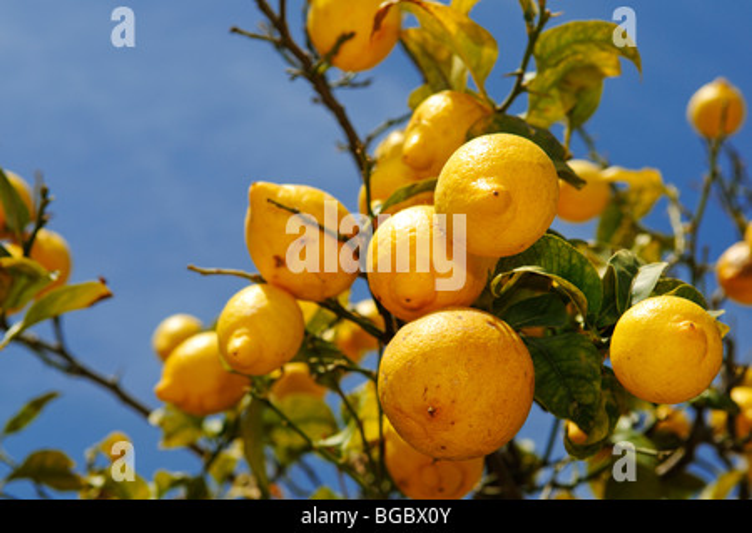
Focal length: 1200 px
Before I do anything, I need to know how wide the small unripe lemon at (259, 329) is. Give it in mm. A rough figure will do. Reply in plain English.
Width-wise, the small unripe lemon at (259, 329) comes in at 49 mm.

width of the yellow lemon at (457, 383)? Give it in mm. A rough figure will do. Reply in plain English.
To fit around the yellow lemon at (457, 383), the fingers should spread 71 mm.

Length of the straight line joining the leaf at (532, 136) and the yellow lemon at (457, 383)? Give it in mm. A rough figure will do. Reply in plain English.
The distance from the leaf at (532, 136) to the yellow lemon at (457, 383) is 190 mm.

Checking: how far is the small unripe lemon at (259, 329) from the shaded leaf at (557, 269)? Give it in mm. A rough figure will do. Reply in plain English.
The distance of the small unripe lemon at (259, 329) from the shaded leaf at (557, 269) is about 157 mm.

